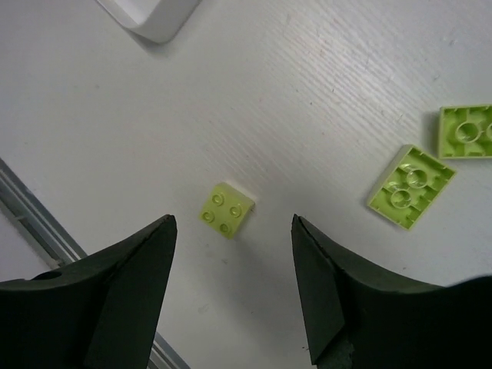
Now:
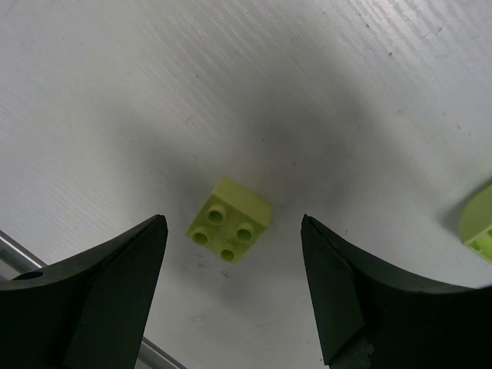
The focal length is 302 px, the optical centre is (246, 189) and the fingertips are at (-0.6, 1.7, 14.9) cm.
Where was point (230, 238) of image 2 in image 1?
[225, 218]
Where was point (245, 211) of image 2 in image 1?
[235, 198]
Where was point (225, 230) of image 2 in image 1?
[223, 211]
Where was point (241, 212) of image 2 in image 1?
[232, 198]
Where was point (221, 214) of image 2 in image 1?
[220, 198]
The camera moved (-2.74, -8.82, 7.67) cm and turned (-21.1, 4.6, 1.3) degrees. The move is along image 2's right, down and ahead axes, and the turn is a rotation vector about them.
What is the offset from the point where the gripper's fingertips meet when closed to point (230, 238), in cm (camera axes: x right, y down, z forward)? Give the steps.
Same point in image 1: (225, 218)
Lens distortion: small
With the camera's turn undone = (225, 218) rotated by (21.1, -4.6, -1.3) degrees = (198, 105)
Parallax in y = 105 − 238 = -133 px
Pixels from centre = 105 − 189 = -84 px
Depth = (focal length × move down − pixels from centre × move ahead) / parallax = (302 × (-8.82) − (-84) × 7.67) / (-133) = (-2663.64 − (-644.28)) / (-133) = -2019.36 / (-133) = 15.2 cm
Right of the camera = (x − centre x) × depth / focal length = (230 − 246) × 15.2 / 302 = -0.8 cm
Down from the camera = (y − centre y) × depth / focal length = (238 − 189) × 15.2 / 302 = 2.5 cm
From the fingertips = (right, down, depth) − fingertips = (-0.8, 2.5, 15.2) − (-0.6, 1.7, 14.9) = (-0.2, 0.8, 0.3) cm
Would the fingertips close on that exact spot? yes
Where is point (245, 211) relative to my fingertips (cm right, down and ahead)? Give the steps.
Same point in image 1: (235, 198)
Lens distortion: small
With the camera's turn undone = (235, 198) rotated by (21.1, -4.6, -1.3) degrees = (208, 83)
Parallax in y = 83 − 211 = -128 px
Pixels from centre = 83 − 189 = -106 px
Depth = (focal length × move down − pixels from centre × move ahead) / parallax = (302 × (-8.82) − (-106) × 7.67) / (-128) = (-2663.64 − (-813.02)) / (-128) = -1850.62 / (-128) = 14.5 cm
Right of the camera = (x − centre x) × depth / focal length = (245 − 246) × 14.5 / 302 = 0.0 cm
Down from the camera = (y − centre y) × depth / focal length = (211 − 189) × 14.5 / 302 = 1.1 cm
From the fingertips = (right, down, depth) − fingertips = (0.0, 1.1, 14.5) − (-0.6, 1.7, 14.9) = (0.6, -0.6, -0.4) cm
Would the fingertips close on that exact spot? yes
